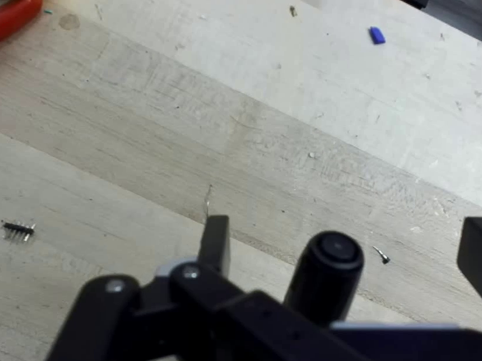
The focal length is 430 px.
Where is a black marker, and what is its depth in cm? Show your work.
Position in the image: (325, 280)
Opposite edges: (295, 266), (356, 289)
Span in pixels = sqrt((356 - 295)^2 + (289 - 266)^2) = 65 px
True span ≈ 2.0 cm
Distance = focal length * true span / span in pixels = 430 * 2.0 / 65 = 13.2 cm
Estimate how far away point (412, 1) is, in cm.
49.7
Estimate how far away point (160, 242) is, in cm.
25.0
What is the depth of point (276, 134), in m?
0.28
